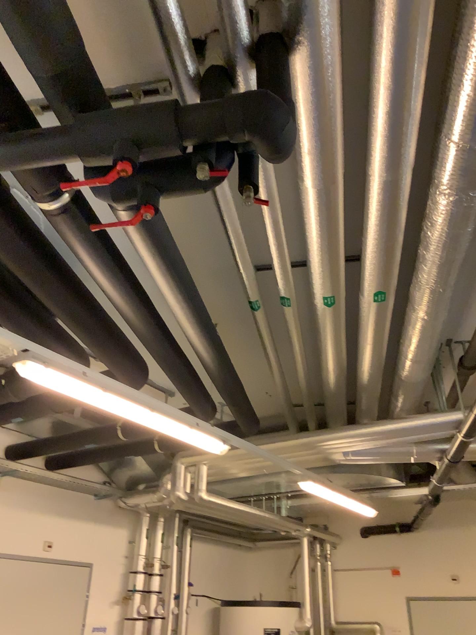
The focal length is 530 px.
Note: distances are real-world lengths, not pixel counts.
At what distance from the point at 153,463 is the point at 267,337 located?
1.91 m

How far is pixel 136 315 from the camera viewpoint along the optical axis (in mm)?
2449

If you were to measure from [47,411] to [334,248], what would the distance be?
7.68ft

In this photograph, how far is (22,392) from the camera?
10.6 feet

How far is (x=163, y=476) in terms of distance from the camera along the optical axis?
4.99 m

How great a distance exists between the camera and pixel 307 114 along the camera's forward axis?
1804mm

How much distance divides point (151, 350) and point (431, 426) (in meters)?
2.40

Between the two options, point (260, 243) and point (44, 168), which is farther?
point (260, 243)

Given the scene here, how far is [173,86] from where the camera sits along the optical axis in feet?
6.25

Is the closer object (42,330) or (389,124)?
(389,124)

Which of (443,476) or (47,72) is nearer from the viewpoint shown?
(47,72)

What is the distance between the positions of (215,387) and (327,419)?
186cm

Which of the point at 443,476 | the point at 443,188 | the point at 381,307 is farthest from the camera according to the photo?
the point at 443,476

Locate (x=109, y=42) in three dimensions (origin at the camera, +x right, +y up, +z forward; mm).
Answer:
(-454, 954, 1877)

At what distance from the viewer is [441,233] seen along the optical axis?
2.33 metres

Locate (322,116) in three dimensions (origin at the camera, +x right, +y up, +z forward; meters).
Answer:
(0.29, 0.67, 1.83)

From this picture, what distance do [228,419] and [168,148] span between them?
2.51 metres

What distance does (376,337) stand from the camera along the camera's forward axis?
11.2 ft

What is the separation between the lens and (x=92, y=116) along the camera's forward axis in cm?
144

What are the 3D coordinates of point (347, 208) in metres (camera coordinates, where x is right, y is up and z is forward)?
(0.55, 0.51, 2.62)

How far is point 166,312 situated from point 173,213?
53 cm

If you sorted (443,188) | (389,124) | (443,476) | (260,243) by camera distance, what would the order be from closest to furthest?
(389,124), (443,188), (260,243), (443,476)

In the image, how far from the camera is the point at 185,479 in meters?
4.87
